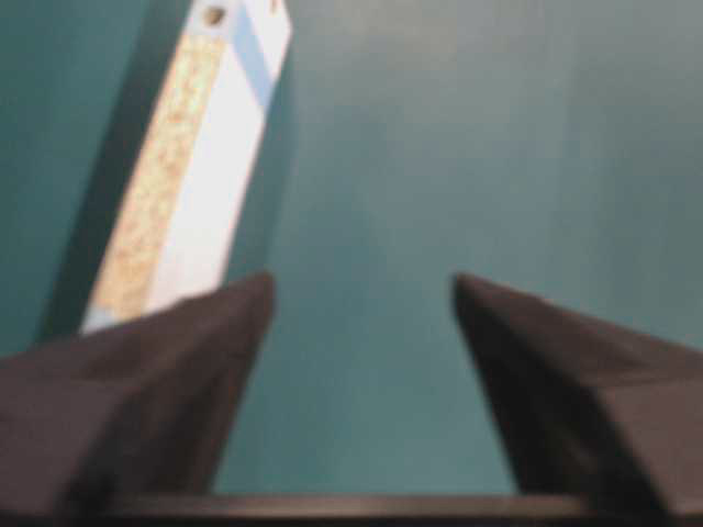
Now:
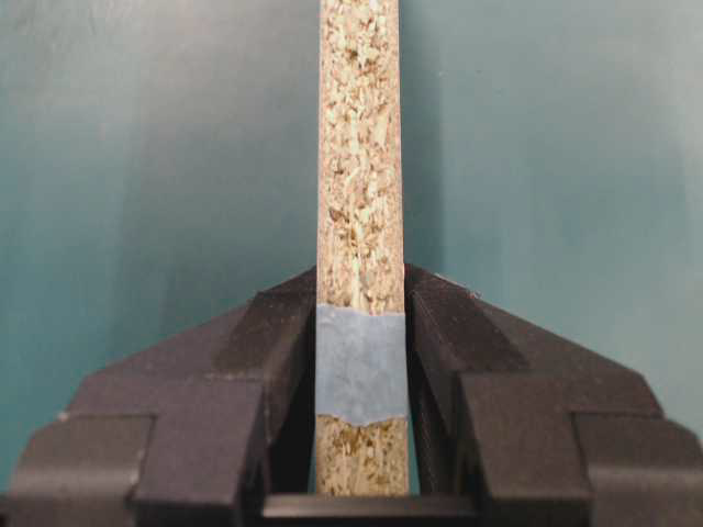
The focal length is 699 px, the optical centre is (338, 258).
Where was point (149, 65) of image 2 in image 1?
[621, 34]
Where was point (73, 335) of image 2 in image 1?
[567, 213]
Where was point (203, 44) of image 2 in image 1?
[660, 22]
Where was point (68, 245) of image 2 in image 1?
[563, 152]
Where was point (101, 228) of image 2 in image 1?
[586, 144]
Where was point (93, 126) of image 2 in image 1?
[580, 73]
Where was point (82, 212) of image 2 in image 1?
[573, 131]
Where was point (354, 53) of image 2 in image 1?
out of view
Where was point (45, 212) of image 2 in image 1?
[546, 129]
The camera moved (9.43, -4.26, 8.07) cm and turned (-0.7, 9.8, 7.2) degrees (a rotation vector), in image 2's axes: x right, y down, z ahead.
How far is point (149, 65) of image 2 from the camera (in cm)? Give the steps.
In image 1: (621, 34)
Lens distortion: small
With the camera's turn undone = (621, 34) rotated by (0.7, -9.8, -7.2) degrees = (462, 11)
Parallax in x = 462 − 149 = 313 px
Pixels from centre = 462 − 338 = 124 px
Depth = (focal length × move right − pixels from centre × move ahead) / parallax = (699 × 9.43 − 124 × 8.07) / 313 = (6591.57 − 1000.68) / 313 = 5590.89 / 313 = 17.9 cm
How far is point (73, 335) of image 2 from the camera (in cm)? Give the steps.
In image 1: (567, 213)
Lens distortion: small
With the camera's turn undone = (567, 213) rotated by (0.7, -9.8, -7.2) degrees = (433, 186)
Parallax in x = 433 − 73 = 360 px
Pixels from centre = 433 − 338 = 95 px
Depth = (focal length × move right − pixels from centre × move ahead) / parallax = (699 × 9.43 − 95 × 8.07) / 360 = (6591.57 − 766.65) / 360 = 5824.92 / 360 = 16.2 cm
